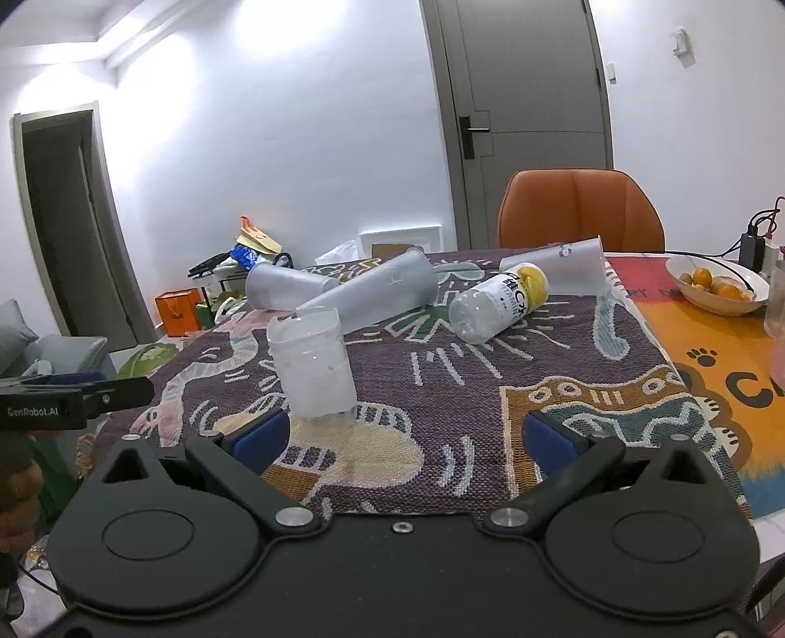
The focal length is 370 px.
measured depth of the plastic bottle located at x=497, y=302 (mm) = 392
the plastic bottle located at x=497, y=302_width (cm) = 5.7
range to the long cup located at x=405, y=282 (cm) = 47.9
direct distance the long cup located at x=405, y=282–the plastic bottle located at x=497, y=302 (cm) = 13.6
